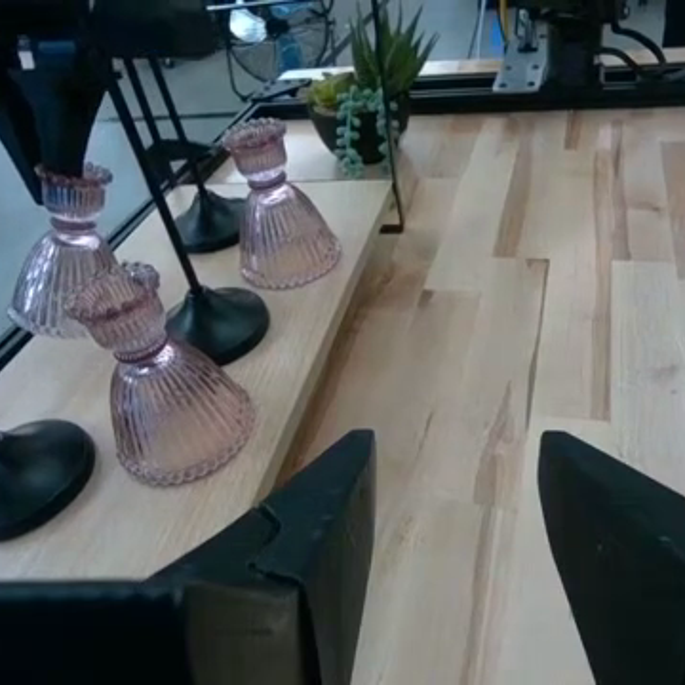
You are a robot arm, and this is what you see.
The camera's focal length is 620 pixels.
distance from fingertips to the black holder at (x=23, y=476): 25.5 centimetres
